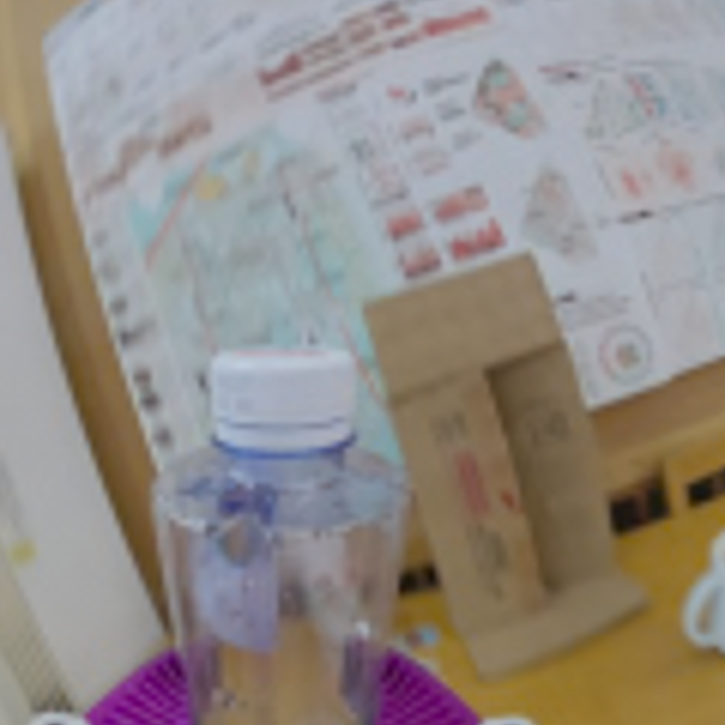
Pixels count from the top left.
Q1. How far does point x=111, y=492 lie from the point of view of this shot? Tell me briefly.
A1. Roughly 0.882 m.

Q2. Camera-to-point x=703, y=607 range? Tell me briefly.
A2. I'd say 0.374 m.

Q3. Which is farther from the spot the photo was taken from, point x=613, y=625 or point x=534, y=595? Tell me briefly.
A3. Point x=534, y=595, by depth.

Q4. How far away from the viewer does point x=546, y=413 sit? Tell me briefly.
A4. Estimated at 0.591 m.

